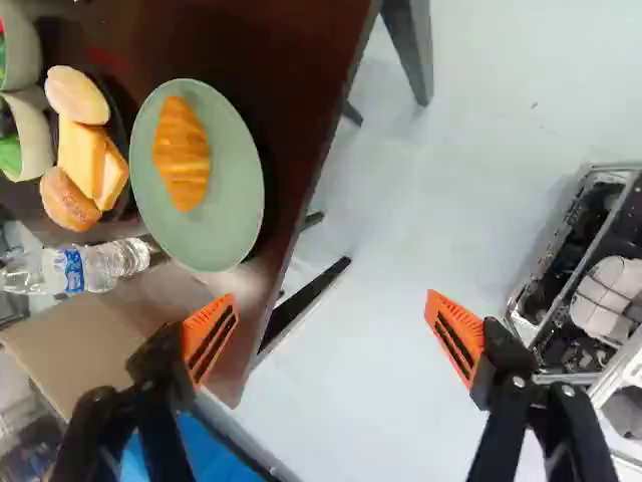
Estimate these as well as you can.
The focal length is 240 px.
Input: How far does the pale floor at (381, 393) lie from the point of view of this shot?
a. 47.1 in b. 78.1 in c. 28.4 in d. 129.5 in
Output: a.
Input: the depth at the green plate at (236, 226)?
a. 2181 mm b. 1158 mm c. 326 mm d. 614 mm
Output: c.
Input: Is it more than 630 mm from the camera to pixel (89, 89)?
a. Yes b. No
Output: b.
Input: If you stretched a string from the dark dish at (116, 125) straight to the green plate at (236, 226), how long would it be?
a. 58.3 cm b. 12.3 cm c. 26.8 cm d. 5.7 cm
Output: c.
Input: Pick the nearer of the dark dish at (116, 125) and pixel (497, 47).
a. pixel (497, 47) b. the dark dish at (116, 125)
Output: b.
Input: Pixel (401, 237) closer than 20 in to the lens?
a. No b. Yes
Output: a.
